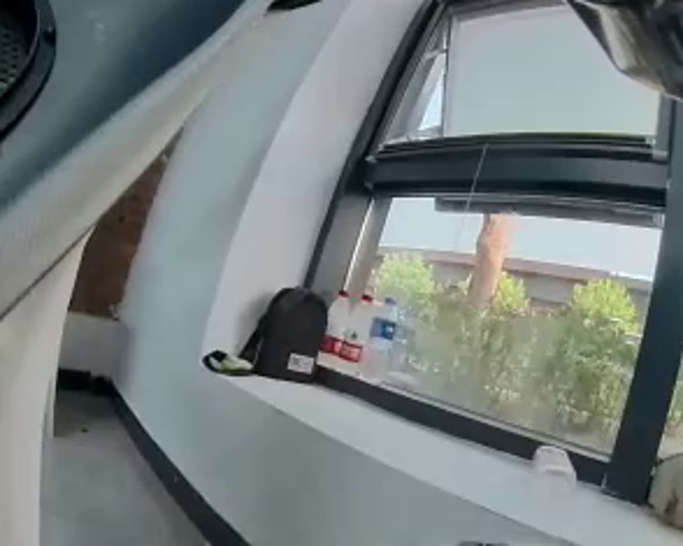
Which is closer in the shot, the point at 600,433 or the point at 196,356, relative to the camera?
the point at 600,433

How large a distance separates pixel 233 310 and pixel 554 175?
0.846 m

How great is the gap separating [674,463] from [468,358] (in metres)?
0.515

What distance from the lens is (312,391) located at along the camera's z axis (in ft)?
2.900

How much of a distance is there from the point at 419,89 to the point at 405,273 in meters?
0.714

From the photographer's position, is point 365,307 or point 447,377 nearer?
point 447,377

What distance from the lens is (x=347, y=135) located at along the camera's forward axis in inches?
45.72

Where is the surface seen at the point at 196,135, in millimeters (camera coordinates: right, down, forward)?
(-647, -602, 1632)

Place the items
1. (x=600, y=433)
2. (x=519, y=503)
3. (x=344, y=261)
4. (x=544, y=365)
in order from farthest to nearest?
(x=344, y=261) → (x=544, y=365) → (x=600, y=433) → (x=519, y=503)

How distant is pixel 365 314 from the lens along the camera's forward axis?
38.80 inches

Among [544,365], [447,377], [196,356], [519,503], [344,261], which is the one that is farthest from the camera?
[344,261]

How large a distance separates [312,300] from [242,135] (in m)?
0.580

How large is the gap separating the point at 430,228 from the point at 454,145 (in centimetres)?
23.9

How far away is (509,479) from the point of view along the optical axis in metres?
0.421

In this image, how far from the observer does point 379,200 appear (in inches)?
46.86

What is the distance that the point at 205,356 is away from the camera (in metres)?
0.885

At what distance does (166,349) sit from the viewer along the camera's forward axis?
1.113 m

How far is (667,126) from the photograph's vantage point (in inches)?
21.36

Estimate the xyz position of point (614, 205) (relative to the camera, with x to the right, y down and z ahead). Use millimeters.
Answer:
(576, -189, 635)

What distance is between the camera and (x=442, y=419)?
2.295 ft

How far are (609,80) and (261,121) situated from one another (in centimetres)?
100.4

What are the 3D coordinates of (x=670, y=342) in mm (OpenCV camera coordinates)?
(531, 86, 401)

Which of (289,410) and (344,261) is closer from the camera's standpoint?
(289,410)
